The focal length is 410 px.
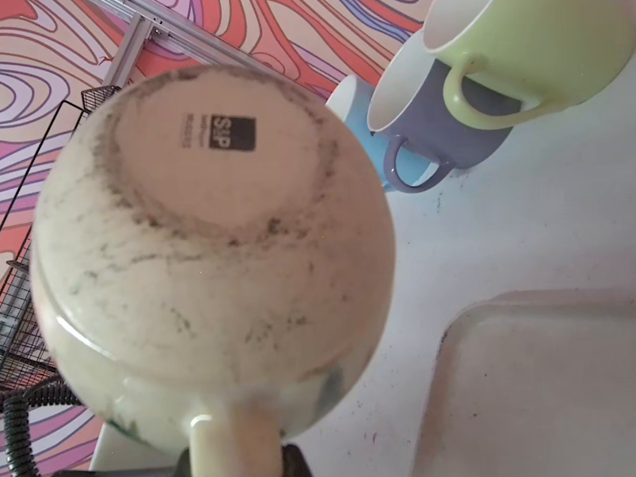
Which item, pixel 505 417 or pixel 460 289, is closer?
pixel 505 417

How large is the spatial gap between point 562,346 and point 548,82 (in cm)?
15.1

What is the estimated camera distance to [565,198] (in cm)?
29.5

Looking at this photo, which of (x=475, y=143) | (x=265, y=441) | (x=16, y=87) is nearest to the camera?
(x=265, y=441)

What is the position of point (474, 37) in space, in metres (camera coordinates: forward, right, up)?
(0.267, 0.088, 0.112)

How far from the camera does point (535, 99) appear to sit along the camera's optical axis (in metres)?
0.308

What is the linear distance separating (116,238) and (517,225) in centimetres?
30.0

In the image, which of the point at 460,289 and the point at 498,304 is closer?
the point at 498,304

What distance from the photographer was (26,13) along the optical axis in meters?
0.568

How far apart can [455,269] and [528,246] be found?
59mm

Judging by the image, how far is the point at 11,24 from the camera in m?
0.557

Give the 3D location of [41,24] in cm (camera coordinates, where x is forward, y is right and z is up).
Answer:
(57.6, -44.0, 32.0)

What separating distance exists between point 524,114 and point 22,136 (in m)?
0.638

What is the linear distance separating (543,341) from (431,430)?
0.304 ft

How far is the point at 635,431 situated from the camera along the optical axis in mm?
215

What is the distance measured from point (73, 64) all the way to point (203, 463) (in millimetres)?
710

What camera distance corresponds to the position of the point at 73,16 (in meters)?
0.600

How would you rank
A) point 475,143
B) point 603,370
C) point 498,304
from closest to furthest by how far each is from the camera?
point 603,370
point 498,304
point 475,143

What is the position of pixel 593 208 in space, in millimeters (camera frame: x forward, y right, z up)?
(277, 154, 16)

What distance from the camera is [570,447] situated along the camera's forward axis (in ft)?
0.762

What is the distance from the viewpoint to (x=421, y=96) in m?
0.328

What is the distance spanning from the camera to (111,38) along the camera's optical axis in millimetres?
624

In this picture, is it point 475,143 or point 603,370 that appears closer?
point 603,370
